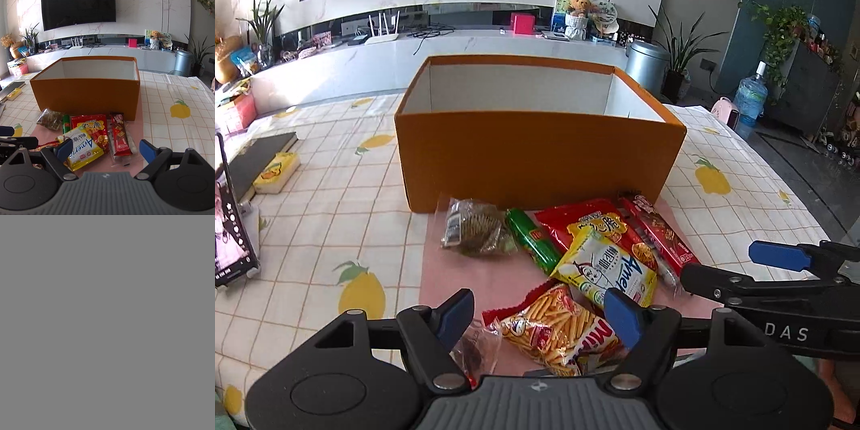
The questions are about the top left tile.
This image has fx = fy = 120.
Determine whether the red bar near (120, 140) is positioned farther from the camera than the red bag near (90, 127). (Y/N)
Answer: N
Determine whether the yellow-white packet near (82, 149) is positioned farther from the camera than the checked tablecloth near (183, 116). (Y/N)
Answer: N
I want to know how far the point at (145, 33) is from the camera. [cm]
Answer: 153.0 cm
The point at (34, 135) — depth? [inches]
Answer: 11.0 in
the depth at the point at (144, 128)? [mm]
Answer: 294 mm
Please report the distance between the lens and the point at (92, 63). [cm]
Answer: 43.8 cm
